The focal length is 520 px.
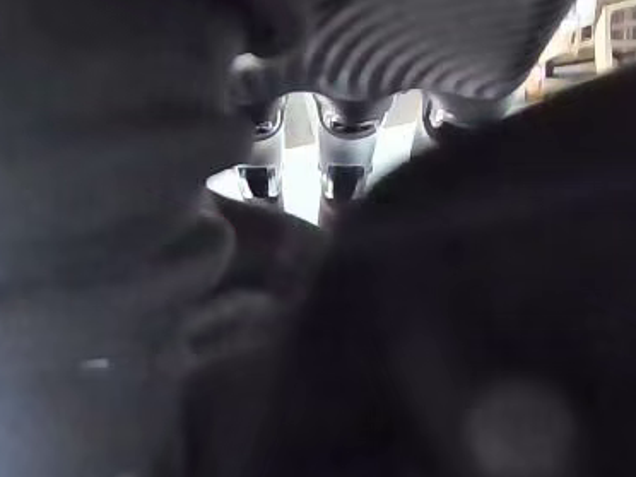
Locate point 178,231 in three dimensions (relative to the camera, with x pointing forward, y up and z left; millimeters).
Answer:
(61, 1, 16)

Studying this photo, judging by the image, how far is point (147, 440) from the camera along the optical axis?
0.069m

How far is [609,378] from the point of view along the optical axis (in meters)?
0.079

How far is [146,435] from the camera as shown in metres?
0.068

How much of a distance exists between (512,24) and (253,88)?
0.117 feet

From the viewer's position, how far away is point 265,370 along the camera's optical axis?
0.091 meters

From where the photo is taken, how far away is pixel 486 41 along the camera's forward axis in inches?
2.84

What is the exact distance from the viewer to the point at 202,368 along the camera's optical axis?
0.090 m

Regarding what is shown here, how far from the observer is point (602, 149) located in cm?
9.1

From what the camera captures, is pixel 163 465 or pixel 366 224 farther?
pixel 366 224

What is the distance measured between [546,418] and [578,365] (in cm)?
1.1

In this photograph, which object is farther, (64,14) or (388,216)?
(388,216)

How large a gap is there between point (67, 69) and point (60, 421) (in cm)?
4.1

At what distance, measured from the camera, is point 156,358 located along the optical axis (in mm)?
66

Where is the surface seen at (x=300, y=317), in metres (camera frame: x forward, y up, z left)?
(0.095, -0.015, 0.003)

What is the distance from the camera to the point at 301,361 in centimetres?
9.1

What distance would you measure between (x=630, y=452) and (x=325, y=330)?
2.02 inches

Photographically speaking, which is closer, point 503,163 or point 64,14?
point 64,14

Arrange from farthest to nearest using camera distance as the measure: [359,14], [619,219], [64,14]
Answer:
[619,219], [359,14], [64,14]

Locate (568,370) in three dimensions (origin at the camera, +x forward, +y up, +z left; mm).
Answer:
(82, -22, -41)

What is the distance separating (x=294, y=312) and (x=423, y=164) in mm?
38

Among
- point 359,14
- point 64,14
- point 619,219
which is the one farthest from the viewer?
point 619,219

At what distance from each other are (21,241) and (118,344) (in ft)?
0.056
